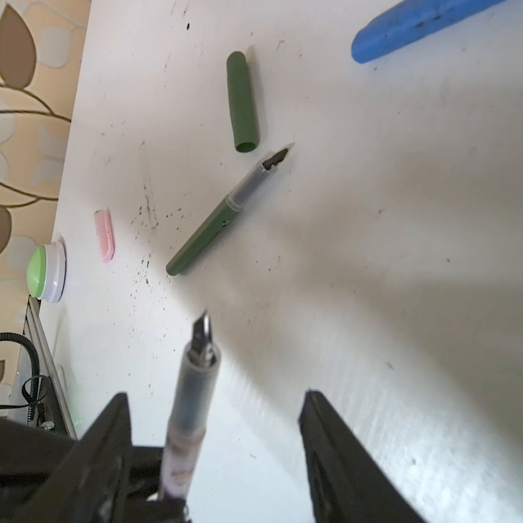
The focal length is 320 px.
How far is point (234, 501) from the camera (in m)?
0.176
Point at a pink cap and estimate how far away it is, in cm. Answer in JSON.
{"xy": [104, 235], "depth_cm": 35.4}
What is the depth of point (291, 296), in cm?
15.9
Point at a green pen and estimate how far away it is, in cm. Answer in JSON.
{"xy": [219, 216], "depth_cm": 19.2}
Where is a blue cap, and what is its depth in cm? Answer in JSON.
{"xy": [453, 1], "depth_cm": 10.7}
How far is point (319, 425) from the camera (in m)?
0.080
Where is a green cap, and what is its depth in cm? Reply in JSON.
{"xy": [241, 102], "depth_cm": 18.7}
